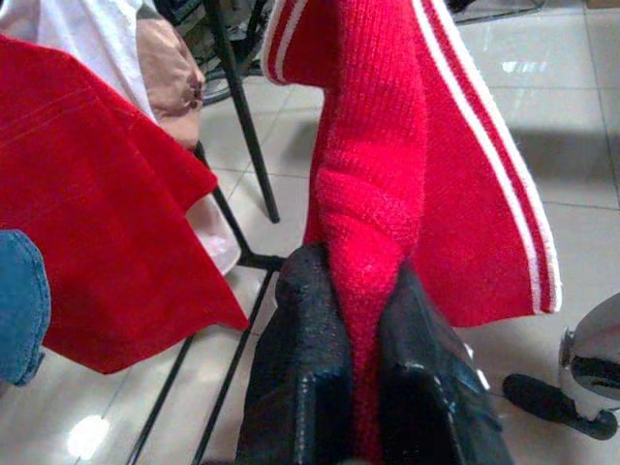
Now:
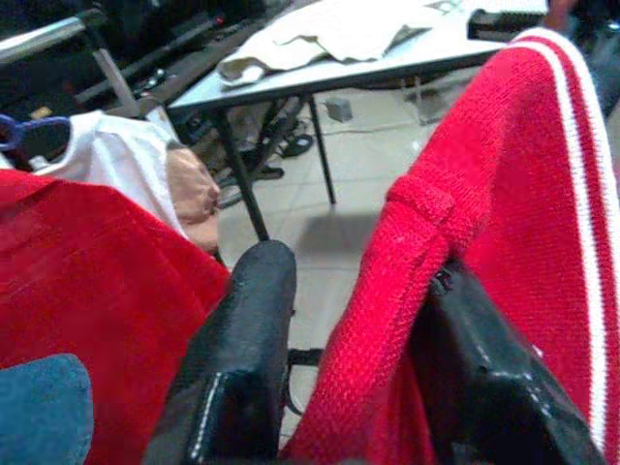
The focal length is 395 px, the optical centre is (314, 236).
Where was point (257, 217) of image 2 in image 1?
[246, 118]
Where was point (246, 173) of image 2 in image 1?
[235, 66]
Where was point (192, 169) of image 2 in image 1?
[169, 47]
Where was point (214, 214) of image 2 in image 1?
[195, 108]
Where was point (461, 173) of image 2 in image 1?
moved
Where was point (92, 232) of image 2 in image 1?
[46, 111]
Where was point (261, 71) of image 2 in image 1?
out of view
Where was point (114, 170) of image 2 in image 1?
[71, 35]
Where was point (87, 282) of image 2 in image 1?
[44, 169]
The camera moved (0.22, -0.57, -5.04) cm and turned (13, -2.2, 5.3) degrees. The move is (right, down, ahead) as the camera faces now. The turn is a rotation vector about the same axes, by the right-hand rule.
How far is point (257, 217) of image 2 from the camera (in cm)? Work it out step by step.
Same point in image 1: (246, 118)
Lens distortion: small
Corrected for the turn = (246, 118) rotated by (-13, 2.2, -5.3) degrees = (258, 217)
Shift in x = 258 - 257 = 1 px, too small to triangulate
Depth ≈ 102.5 cm
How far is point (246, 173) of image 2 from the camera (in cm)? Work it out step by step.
Same point in image 1: (235, 66)
Lens distortion: small
Corrected for the turn = (235, 66) rotated by (-13, 2.2, -5.3) degrees = (245, 172)
Shift in x = 245 - 246 = -1 px, too small to triangulate
Depth ≈ 96.6 cm
